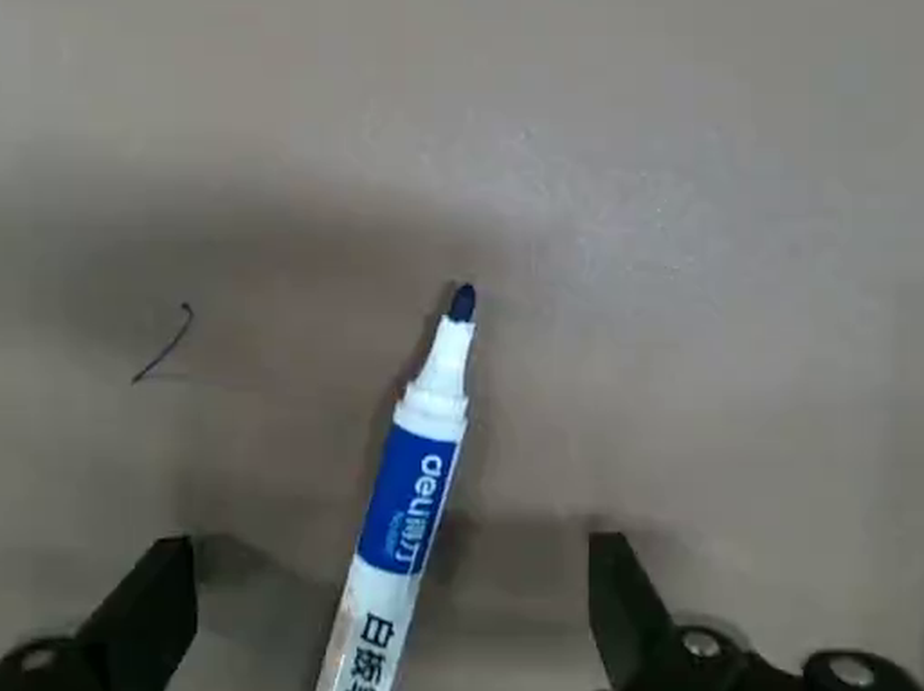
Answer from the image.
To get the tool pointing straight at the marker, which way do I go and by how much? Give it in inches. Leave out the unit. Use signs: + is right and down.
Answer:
(0.1, -0.6)
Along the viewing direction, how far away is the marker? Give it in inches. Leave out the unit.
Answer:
5.3
